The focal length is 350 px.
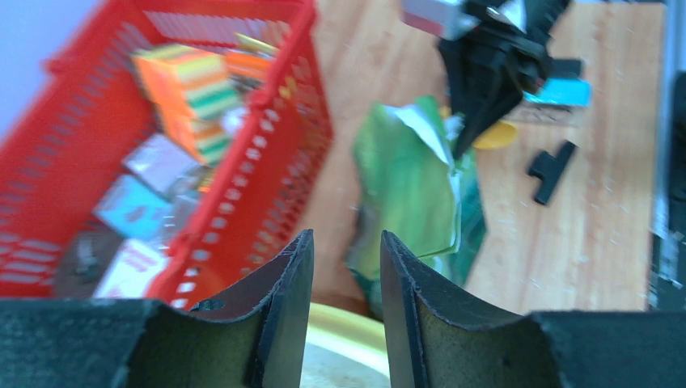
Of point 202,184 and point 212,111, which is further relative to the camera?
point 202,184

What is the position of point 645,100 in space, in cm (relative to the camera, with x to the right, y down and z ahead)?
(42.1, -13.8, 49.1)

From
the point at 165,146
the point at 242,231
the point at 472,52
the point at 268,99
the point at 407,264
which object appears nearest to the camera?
the point at 407,264

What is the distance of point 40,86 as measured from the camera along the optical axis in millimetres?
435

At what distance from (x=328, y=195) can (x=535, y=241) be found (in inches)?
11.70

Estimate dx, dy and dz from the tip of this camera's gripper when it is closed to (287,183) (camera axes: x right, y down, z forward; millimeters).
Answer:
(-79, -35, 306)

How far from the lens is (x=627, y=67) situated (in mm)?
518

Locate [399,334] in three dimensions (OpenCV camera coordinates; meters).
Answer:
(0.013, 0.036, 0.091)

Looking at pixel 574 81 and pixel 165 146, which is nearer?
pixel 574 81

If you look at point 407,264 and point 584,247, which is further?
point 584,247

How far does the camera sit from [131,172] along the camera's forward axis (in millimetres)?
532

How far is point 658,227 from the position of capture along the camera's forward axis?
422mm

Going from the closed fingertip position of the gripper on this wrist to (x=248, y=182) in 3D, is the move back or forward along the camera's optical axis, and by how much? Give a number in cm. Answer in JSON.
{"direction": "forward", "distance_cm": 21.4}

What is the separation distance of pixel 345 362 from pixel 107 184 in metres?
0.42

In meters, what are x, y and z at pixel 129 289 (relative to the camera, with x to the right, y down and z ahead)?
(-0.248, 0.104, 0.391)

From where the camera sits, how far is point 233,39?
47.4cm

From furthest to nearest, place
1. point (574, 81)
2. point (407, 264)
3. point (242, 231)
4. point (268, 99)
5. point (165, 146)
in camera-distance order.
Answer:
point (165, 146), point (574, 81), point (242, 231), point (268, 99), point (407, 264)

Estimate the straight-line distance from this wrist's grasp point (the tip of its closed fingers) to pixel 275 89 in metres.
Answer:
0.24

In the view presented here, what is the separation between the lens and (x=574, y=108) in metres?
0.47

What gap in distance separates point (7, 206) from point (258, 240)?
300mm

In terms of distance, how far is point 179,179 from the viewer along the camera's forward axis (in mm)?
484

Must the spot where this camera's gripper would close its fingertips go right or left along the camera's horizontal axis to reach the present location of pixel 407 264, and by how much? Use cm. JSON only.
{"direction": "right", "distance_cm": 1.9}

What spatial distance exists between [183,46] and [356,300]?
0.44m

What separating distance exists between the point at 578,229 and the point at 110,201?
0.64 meters

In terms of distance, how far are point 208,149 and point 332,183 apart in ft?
0.62

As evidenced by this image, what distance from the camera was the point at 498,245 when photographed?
457 mm

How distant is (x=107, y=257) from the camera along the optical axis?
17.37 inches
